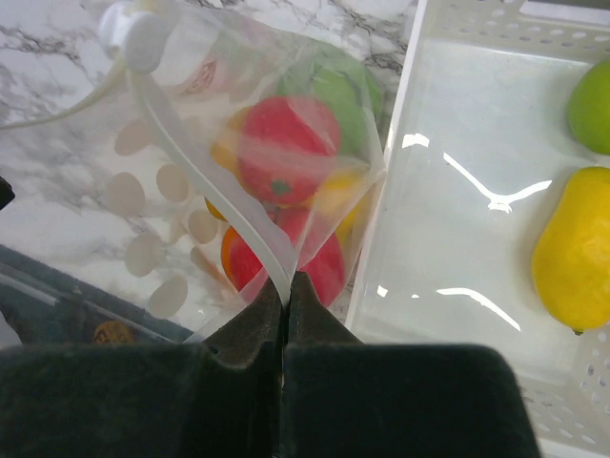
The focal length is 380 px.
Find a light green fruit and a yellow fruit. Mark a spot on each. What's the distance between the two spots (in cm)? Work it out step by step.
Light green fruit: pixel (589, 102), depth: about 25.3 cm
Yellow fruit: pixel (570, 261), depth: about 26.6 cm
Difference in the image plane: about 11.0 cm
Depth difference = 26.6 - 25.3 = 1.3 cm
Total distance = sqrt(difference in the image plane^2 + depth difference^2) = sqrt(11.0^2 + 1.3^2) = 11.1 cm
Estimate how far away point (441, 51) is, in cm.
30.8
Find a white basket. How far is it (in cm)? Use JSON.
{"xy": [483, 155], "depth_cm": 31.2}
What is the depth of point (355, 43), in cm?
32.0
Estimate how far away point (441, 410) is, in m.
0.030
